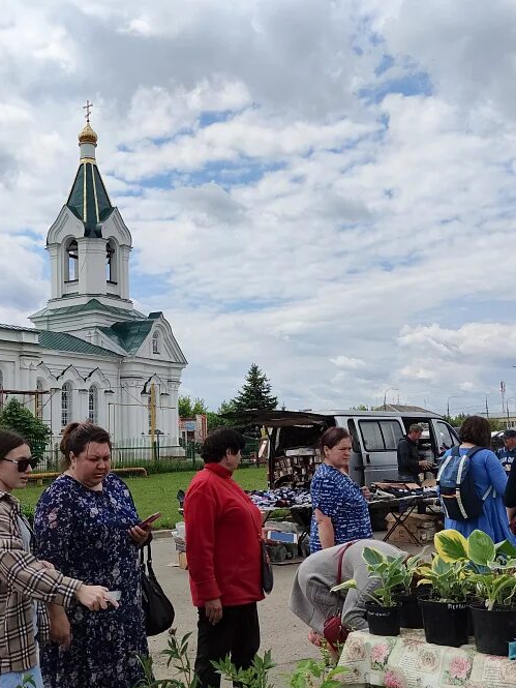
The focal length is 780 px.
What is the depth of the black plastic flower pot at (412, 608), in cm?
334.2
